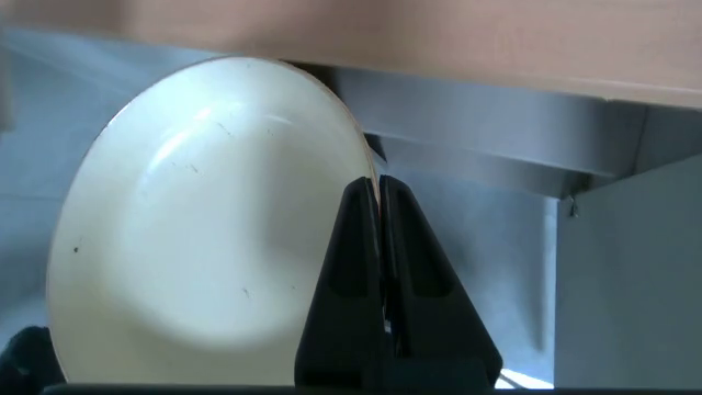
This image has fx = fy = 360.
- How far away from the viewer does the surface at (686, 162) sit?
- 0.352 m.
- Is the surface at (663, 89) farther from the camera than the surface at (36, 131), or is it the other way around?
- The surface at (36, 131).
- How far is the surface at (36, 131) to the surface at (686, 162)?
- 0.795 m.
- I need the depth offset of the surface at (607, 349) relative to the surface at (615, 40), please.
- 0.266 m.
- Report the depth value at the surface at (623, 259).
- 0.430 m.
- please estimate depth for the surface at (671, 125)
- 0.405 m.
